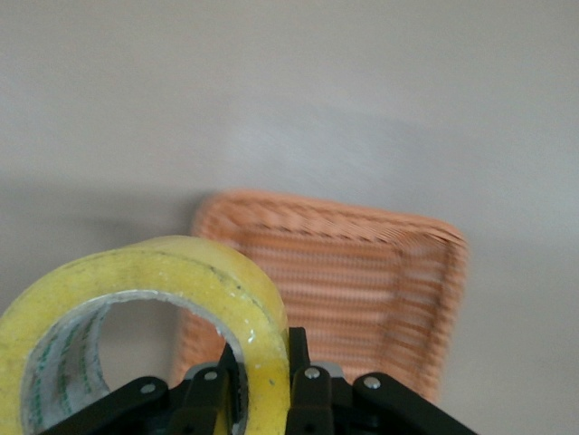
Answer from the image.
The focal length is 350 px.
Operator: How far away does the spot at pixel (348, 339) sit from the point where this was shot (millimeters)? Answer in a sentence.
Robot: The camera is separated from the spot at pixel (348, 339) by 368 mm.
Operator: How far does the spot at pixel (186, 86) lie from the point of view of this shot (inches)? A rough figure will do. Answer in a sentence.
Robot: In this image, the depth of the spot at pixel (186, 86) is roughly 12 in.
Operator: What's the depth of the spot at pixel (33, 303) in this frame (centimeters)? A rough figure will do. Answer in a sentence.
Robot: From the viewpoint of this photo, the spot at pixel (33, 303) is 11 cm away.
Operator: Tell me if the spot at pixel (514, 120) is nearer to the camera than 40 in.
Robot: Yes.
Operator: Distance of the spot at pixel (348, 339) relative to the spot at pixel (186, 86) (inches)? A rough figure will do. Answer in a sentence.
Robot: distance from the spot at pixel (186, 86) to the spot at pixel (348, 339) is roughly 12 in
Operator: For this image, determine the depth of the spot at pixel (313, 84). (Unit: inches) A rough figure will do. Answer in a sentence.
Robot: From the lens, the spot at pixel (313, 84) is about 13 in away.
